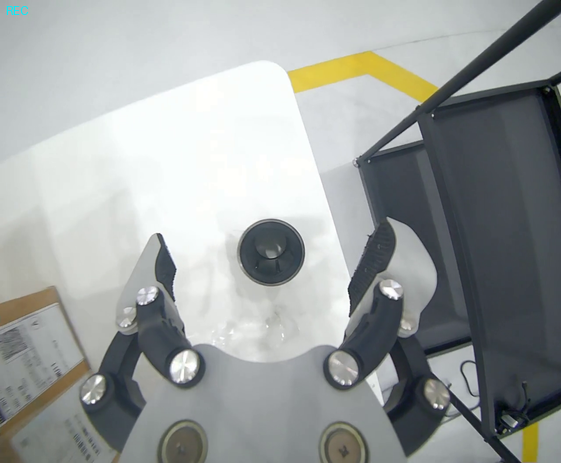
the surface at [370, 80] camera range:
80 centimetres
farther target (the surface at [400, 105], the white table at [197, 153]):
the surface at [400, 105]
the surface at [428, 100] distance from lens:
39 centimetres
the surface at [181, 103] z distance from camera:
22 centimetres
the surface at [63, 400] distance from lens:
19 centimetres
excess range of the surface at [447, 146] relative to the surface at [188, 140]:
19 centimetres
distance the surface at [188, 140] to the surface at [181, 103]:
4 centimetres
